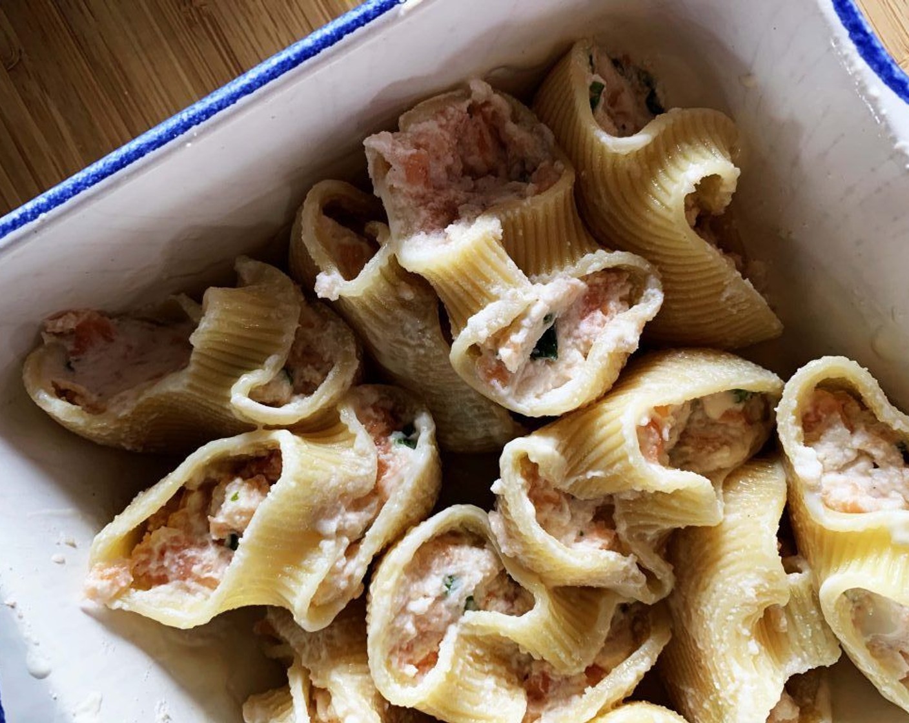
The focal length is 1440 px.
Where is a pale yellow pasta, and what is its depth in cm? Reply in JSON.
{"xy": [272, 518], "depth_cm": 23.1}
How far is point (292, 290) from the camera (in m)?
0.246
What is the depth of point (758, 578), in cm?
23.3
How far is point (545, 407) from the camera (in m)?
0.230
